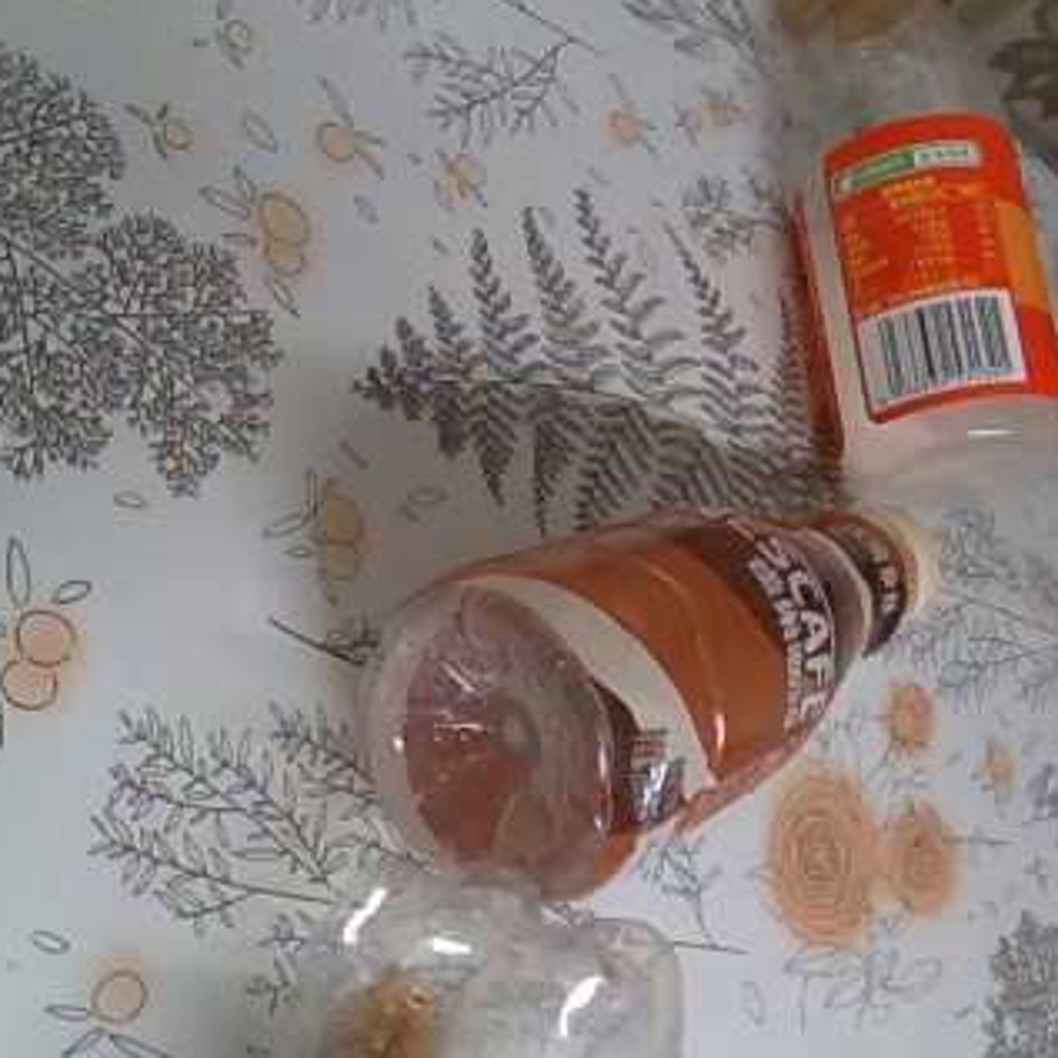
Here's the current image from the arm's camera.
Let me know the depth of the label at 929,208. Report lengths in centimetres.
Approx. 31.5cm.
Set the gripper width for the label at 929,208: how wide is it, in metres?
Approx. 0.048m.
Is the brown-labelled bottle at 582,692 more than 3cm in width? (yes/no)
Yes.
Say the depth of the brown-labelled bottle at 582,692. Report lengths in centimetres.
Approx. 19.7cm.
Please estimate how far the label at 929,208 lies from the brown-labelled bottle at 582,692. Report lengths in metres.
Approx. 0.185m.
